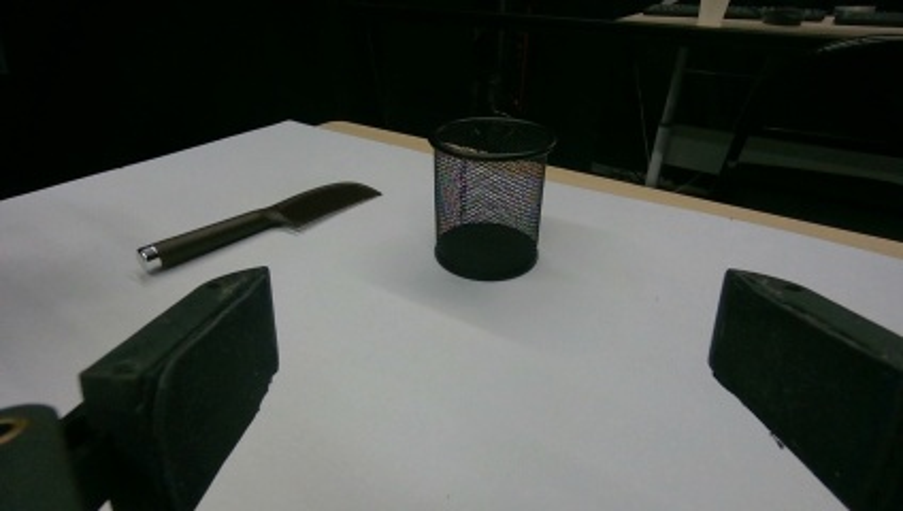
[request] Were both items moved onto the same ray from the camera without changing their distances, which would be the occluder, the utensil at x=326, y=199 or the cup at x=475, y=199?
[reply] the cup
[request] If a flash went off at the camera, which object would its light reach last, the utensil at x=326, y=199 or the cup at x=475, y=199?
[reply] the utensil
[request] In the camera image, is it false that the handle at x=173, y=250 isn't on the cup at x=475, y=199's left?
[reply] yes
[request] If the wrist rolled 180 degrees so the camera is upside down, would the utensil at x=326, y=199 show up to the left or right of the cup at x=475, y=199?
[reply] right
